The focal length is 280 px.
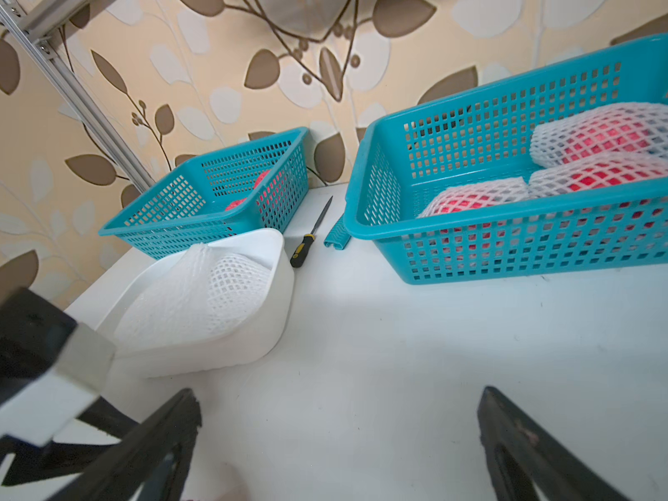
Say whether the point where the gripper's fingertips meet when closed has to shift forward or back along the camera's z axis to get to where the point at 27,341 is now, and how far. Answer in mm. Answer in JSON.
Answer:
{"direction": "forward", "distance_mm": 23}

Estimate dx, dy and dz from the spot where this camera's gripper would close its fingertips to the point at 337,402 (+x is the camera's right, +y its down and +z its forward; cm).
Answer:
(0.3, 7.7, 15.5)

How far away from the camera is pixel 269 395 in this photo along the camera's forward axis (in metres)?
0.280

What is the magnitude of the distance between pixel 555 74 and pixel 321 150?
1.194ft

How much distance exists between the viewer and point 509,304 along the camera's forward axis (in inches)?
10.25

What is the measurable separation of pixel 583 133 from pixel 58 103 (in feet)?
3.156

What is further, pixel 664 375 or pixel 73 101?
pixel 73 101

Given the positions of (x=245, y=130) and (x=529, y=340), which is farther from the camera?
(x=245, y=130)

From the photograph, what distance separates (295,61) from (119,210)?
601 mm

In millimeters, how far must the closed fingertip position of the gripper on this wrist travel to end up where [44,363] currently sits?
128

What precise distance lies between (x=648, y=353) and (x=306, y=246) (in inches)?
13.90

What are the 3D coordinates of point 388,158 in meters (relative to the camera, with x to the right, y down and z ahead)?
(0.081, -0.129, 0.419)

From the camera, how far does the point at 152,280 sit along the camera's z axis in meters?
0.419

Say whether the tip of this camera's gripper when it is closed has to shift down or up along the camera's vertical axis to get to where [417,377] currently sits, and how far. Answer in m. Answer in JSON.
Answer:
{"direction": "down", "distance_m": 0.052}

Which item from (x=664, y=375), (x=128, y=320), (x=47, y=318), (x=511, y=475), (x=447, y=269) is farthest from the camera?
(x=128, y=320)

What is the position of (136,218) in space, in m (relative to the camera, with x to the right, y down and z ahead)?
(-0.392, -0.060, 0.555)

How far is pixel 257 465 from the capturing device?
0.238 m

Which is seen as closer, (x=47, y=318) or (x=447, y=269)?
(x=47, y=318)

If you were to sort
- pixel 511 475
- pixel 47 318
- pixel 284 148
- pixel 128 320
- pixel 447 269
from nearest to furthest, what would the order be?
1. pixel 511 475
2. pixel 47 318
3. pixel 447 269
4. pixel 128 320
5. pixel 284 148

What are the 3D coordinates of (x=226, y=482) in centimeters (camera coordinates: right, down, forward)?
(-9.0, 18.0, 23.7)

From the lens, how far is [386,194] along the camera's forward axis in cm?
36.8

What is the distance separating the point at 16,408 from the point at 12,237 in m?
0.668

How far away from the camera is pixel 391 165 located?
16.73 inches

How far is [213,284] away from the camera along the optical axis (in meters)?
0.351

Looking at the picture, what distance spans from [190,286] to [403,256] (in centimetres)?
26.0

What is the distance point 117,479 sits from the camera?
6.5 centimetres

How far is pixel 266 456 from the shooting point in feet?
0.787
